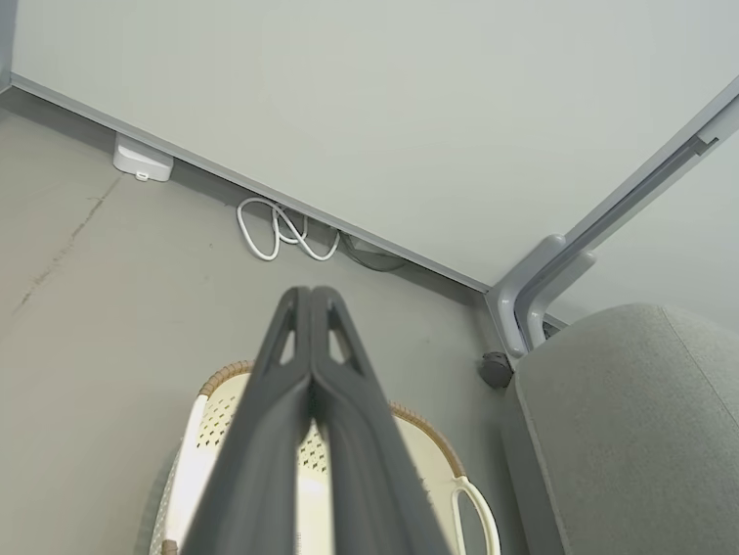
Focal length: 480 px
* **camera-to-point at <219, 307> distance (m):** 0.674
* **d(the point at <257, 288>, the point at <492, 230>) (m):** 0.435
* **farther object (the point at <635, 529> | the point at <145, 323>):** point at <145, 323>
* **camera-nearest of the point at <257, 288> and the point at <493, 403>:** point at <257, 288>
* **straight-line distance the point at <219, 307> to the point at <145, 323> (m):** 0.111
* **the point at <660, 109> camera distance (m):** 0.741
